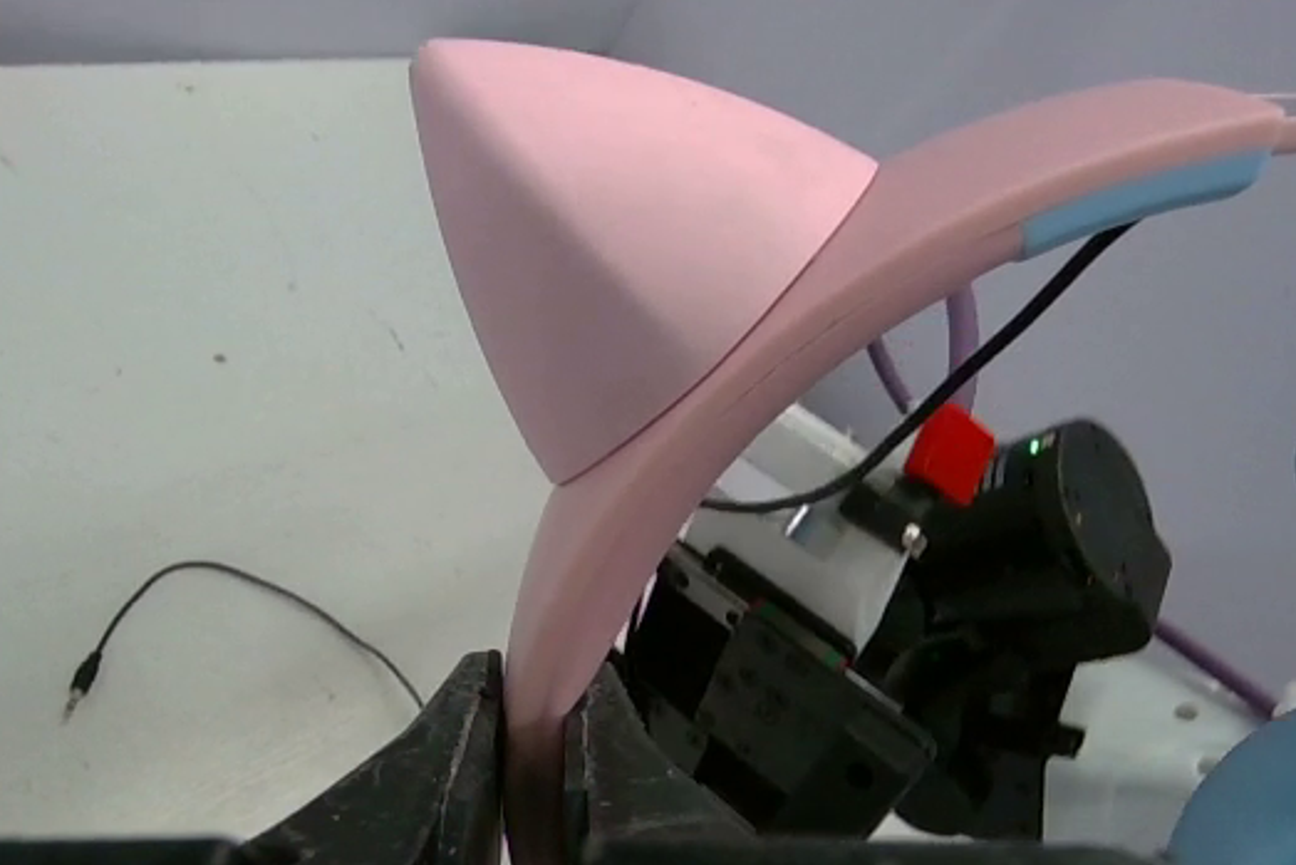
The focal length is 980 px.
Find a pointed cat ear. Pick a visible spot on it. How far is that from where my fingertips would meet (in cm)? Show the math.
Where the fingertips would meet: at (543, 681), depth ≈ 14.9 cm
Pointed cat ear: at (633, 209), depth ≈ 9.9 cm
Ahead = object depth - fingertip depth = 9.9 - 14.9 = -5.0 cm
Right of the fingertips ≈ 1.1 cm
Down from the fingertips ≈ -5.4 cm
Straight-line distance = sqrt(ahead^2 + right^2 + down^2) = sqrt((-5.0)^2 + 1.1^2 + (-5.4)^2) = 7.4 cm
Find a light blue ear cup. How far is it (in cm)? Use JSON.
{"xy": [1282, 836], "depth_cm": 17.0}
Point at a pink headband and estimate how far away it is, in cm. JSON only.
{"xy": [672, 254], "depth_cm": 9.9}
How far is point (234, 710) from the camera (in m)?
0.48
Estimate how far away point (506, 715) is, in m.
0.12
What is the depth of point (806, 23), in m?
0.71
